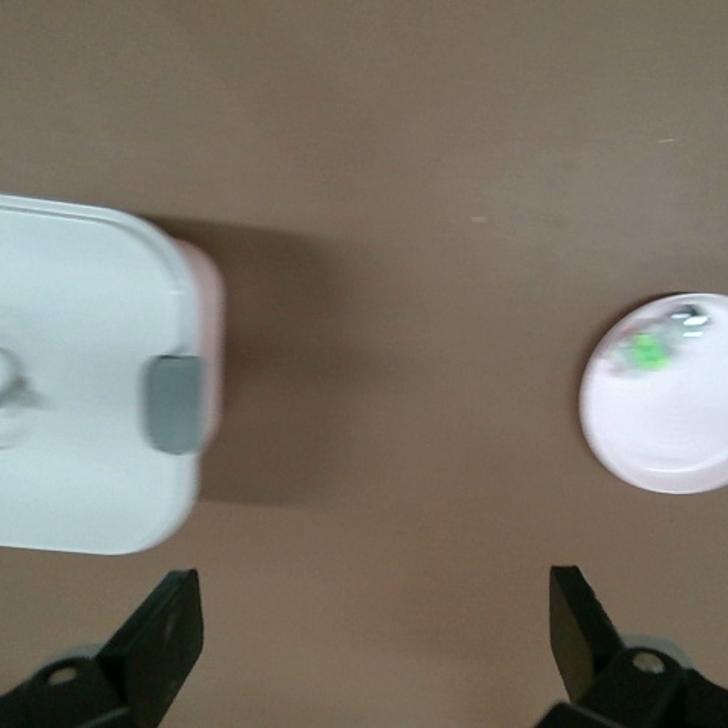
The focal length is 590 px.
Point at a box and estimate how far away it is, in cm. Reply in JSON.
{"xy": [45, 453], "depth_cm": 38.9}
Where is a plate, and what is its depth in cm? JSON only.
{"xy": [702, 422], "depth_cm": 54.3}
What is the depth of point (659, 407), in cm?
54.0
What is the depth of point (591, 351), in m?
0.53
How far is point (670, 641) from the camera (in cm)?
59.2
